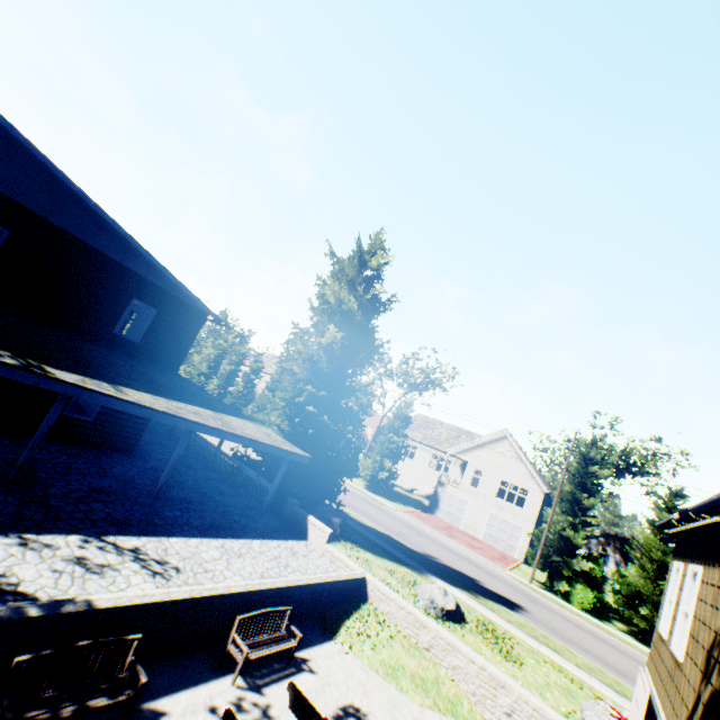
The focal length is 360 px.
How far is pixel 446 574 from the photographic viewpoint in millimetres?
18891

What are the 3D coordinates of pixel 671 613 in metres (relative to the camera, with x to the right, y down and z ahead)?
(6.63, 5.40, 7.67)

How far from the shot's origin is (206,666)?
767 cm

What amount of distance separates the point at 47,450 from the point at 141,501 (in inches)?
155

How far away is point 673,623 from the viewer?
7.32m

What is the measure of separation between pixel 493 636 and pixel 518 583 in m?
14.1

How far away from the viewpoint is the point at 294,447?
1664 cm

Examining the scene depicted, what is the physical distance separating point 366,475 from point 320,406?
21.0 meters

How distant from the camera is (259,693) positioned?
7590 mm

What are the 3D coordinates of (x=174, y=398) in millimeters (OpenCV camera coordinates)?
(-6627, 1390, 12891)

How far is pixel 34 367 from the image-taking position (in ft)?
28.9

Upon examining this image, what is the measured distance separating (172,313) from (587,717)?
20.1 meters

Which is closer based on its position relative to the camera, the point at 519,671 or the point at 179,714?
the point at 179,714

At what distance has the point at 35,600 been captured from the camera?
573cm

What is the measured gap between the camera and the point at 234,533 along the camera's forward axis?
12344 mm

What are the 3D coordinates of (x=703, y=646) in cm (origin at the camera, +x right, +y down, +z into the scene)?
(497, 414, 521)

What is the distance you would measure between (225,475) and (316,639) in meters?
10.2

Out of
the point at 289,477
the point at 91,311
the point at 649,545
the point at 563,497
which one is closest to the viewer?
the point at 91,311

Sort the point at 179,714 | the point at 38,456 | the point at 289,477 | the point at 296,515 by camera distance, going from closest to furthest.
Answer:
the point at 179,714
the point at 38,456
the point at 296,515
the point at 289,477

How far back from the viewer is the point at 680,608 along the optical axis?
6.95 metres

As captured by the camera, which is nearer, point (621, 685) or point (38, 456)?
point (38, 456)

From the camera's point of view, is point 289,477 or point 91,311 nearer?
point 91,311

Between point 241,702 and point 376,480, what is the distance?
105 feet
